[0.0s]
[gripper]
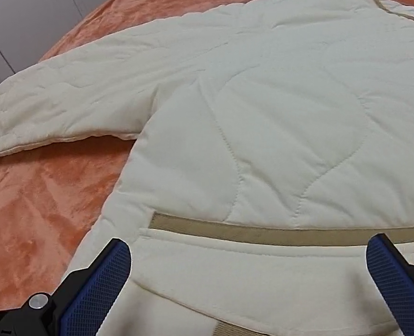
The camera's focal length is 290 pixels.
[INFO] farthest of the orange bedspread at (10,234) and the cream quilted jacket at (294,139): orange bedspread
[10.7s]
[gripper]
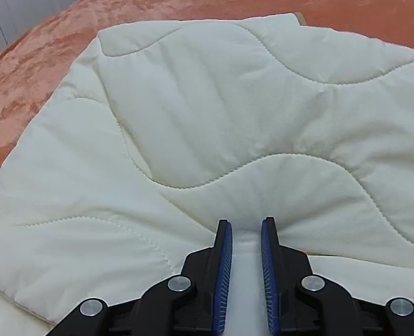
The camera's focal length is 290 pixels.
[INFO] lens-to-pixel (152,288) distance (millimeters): 76
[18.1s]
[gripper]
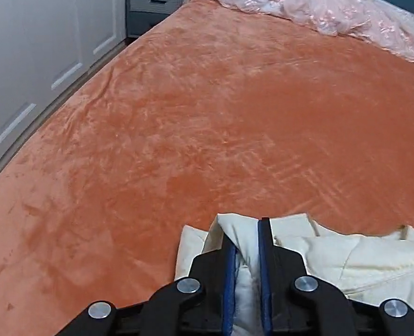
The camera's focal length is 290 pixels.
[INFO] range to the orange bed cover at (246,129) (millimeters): 578
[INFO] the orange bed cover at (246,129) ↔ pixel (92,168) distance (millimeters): 306
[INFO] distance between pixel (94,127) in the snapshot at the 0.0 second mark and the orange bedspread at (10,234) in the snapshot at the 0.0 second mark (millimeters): 133
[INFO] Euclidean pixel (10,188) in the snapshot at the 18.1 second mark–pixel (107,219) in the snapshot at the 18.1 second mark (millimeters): 194
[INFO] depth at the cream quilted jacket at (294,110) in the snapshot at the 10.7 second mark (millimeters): 121
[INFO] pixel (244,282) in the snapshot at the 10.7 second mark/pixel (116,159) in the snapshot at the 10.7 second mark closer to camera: pixel (244,282) in the snapshot at the 10.7 second mark
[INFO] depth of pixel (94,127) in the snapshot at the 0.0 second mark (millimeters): 234
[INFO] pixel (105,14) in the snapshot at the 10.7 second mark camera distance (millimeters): 429
